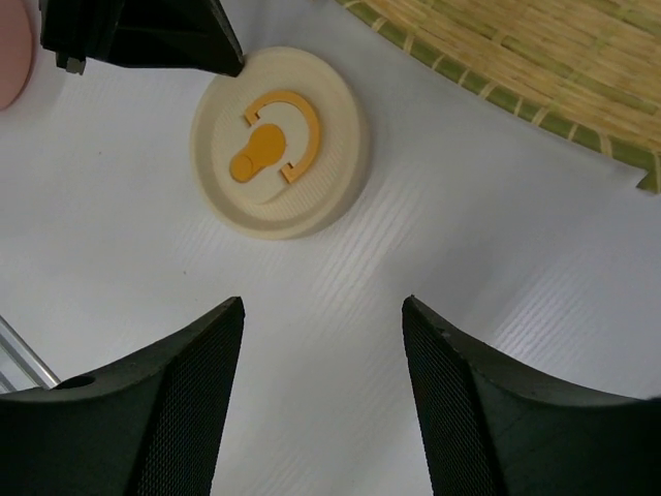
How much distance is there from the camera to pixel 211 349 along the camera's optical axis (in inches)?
4.33

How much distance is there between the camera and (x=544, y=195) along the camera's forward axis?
213 mm

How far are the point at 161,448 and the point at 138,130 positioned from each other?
0.276 m

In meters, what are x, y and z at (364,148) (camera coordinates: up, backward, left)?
(0.059, -0.233, -0.019)

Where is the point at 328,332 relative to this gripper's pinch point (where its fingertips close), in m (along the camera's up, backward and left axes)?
(-0.031, -0.109, -0.003)

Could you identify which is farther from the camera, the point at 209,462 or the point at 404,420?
the point at 404,420

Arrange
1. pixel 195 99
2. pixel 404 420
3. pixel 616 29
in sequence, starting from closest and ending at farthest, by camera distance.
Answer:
pixel 616 29 → pixel 404 420 → pixel 195 99

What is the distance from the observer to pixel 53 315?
0.339 m

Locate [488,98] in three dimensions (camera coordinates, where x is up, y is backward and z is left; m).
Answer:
(0.079, -0.208, -0.082)

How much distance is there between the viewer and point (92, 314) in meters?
0.324

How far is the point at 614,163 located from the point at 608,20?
6.8 cm

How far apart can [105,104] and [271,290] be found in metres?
0.195

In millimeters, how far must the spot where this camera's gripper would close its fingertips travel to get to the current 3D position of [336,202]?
98

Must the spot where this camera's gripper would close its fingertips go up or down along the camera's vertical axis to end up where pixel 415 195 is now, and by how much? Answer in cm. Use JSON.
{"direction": "up", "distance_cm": 5.2}

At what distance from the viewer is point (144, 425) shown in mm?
71

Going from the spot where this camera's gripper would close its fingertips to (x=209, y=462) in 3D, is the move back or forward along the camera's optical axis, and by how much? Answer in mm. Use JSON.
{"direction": "back", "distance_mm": 39}

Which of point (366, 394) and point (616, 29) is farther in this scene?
point (366, 394)

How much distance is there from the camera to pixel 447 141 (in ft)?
0.745

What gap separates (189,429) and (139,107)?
0.890ft

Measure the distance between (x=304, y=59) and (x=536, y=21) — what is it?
0.406ft

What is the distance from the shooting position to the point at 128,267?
0.309m

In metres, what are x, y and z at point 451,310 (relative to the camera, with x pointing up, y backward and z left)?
(-0.034, -0.232, -0.070)

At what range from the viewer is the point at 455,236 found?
22.9cm

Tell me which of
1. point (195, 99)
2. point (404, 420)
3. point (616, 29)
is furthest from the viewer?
point (195, 99)

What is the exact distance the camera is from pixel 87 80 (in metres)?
0.311

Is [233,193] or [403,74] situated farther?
[233,193]

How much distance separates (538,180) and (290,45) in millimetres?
169
